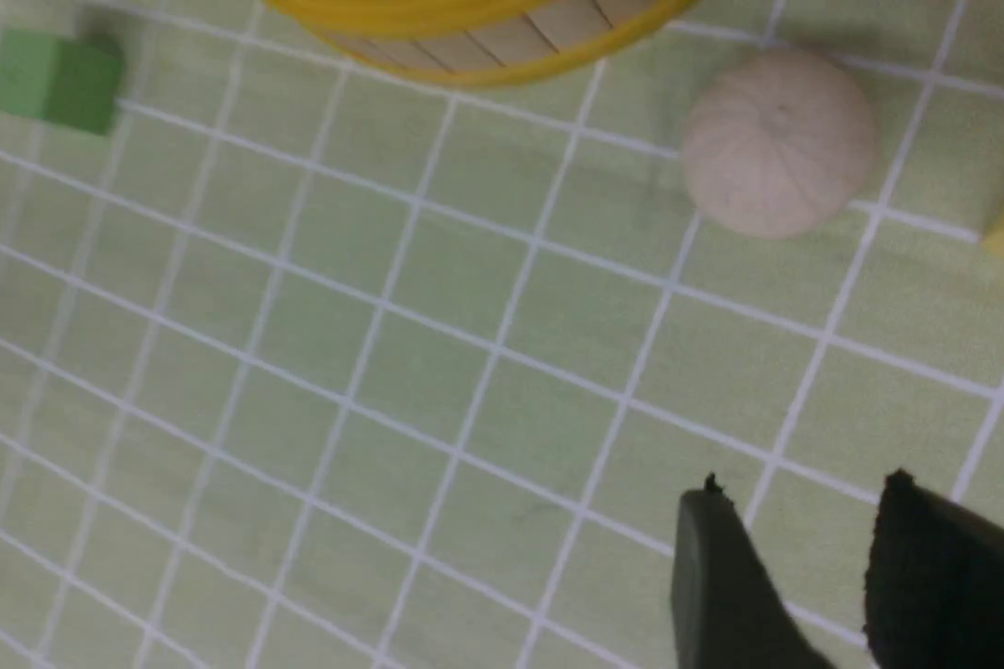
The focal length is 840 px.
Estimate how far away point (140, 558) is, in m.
0.35
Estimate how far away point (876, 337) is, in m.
0.25
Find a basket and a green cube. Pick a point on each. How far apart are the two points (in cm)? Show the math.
Basket: at (453, 43), depth: about 24.7 cm
Green cube: at (56, 75), depth: about 33.3 cm
Gap in the image plane: about 15.8 cm
Depth gap = 33.3 - 24.7 = 8.6 cm
Distance = sqrt(gap in the image plane^2 + depth gap^2) = sqrt(15.8^2 + 8.6^2) = 18.0 cm
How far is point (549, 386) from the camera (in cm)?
28.8
